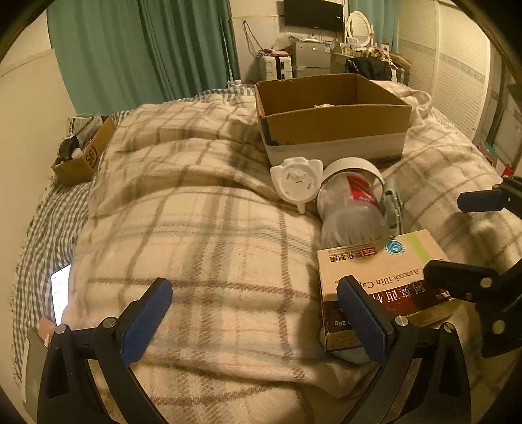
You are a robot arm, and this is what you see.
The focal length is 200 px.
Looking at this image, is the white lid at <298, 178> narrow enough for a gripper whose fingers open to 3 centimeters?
No.

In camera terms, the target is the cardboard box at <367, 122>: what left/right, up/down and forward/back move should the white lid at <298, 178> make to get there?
10.2 centimeters to the right; 8.5 centimeters up; 1.8 centimeters forward.

